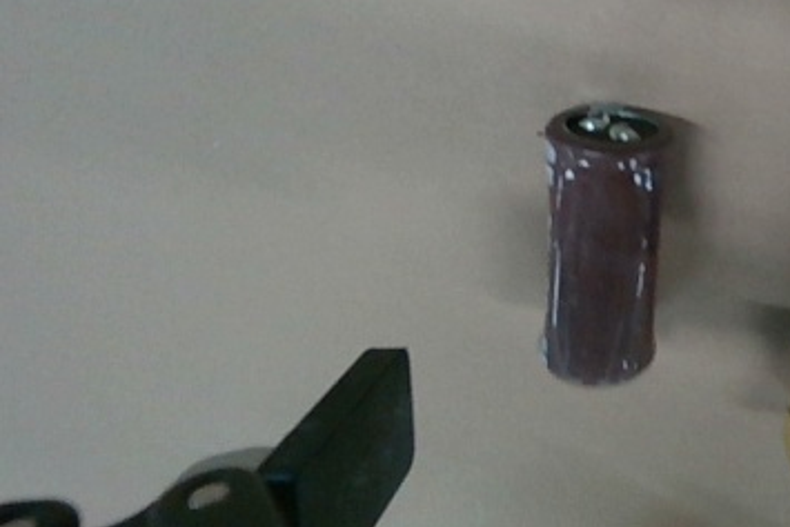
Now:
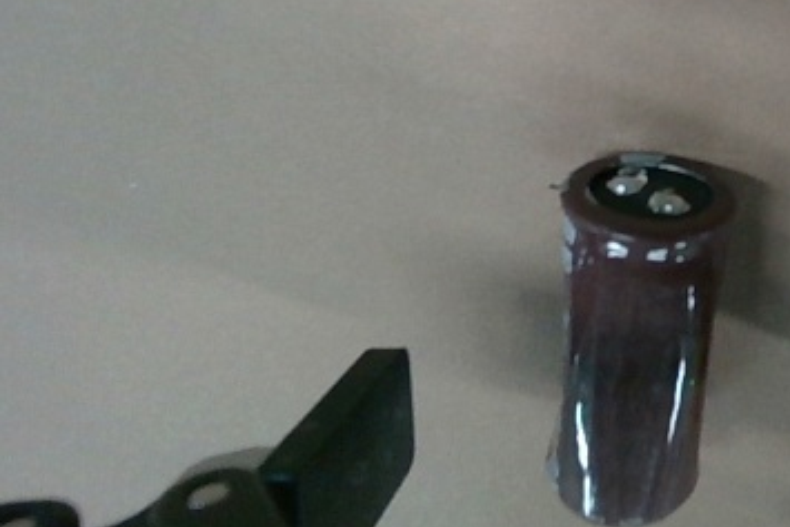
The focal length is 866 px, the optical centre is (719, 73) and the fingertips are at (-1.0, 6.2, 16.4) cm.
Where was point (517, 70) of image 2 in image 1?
[510, 45]
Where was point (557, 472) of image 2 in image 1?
[545, 346]
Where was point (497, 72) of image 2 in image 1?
[495, 45]
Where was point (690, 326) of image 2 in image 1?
[644, 222]
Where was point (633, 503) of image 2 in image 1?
[603, 367]
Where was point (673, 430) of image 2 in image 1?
[633, 308]
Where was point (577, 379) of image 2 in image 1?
[559, 267]
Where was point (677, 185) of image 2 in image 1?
[631, 122]
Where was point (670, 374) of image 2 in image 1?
[630, 261]
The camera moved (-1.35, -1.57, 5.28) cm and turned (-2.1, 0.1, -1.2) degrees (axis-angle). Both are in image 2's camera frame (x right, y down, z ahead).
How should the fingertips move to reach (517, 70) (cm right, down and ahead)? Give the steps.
Same point in image 1: (510, 45)
Lens distortion: small
Corrected for the turn = (510, 45) rotated by (2.1, -0.1, 1.2) degrees = (509, 9)
Shift in y = 9 − 70 = -61 px
Pixels from centre = 9 − 73 = -64 px
Depth = (focal length × move down − pixels from centre × move ahead) ÷ shift = (866 × (-1.57) − (-64) × 5.28) ÷ (-61) = (-1359.62 − (-337.92)) ÷ (-61) = -1021.7 ÷ (-61) = 16.7 cm
Right of the camera = (x − centre x) × depth ÷ focal length = (517 − 719) × 16.7 ÷ 866 = -3.9 cm
Down from the camera = (y − centre y) × depth ÷ focal length = (70 − 73) × 16.7 ÷ 866 = -0.1 cm
Offset = (right, down, depth) − fingertips = (-3.9, -0.1, 16.7) − (-1.0, 6.2, 16.4) = (-2.9, -6.3, 0.3) cm
Between the fingers? no
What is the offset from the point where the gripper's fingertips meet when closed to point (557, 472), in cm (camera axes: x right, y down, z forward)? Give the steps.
Same point in image 1: (545, 346)
Lens distortion: small
Corrected for the turn = (545, 346) rotated by (2.1, -0.1, 1.2) degrees = (540, 308)
Shift in y = 308 − 472 = -164 px
Pixels from centre = 308 − 73 = 235 px
Depth = (focal length × move down − pixels from centre × move ahead) ÷ shift = (866 × (-1.57) − 235 × 5.28) ÷ (-164) = (-1359.62 − 1240.8) ÷ (-164) = -2600.42 ÷ (-164) = 15.9 cm
Right of the camera = (x − centre x) × depth ÷ focal length = (557 − 719) × 15.9 ÷ 866 = -3.0 cm
Down from the camera = (y − centre y) × depth ÷ focal length = (472 − 73) × 15.9 ÷ 866 = 7.3 cm
Offset = (right, down, depth) − fingertips = (-3.0, 7.3, 15.9) − (-1.0, 6.2, 16.4) = (-2.0, 1.1, -0.5) cm
Between the fingers? maybe
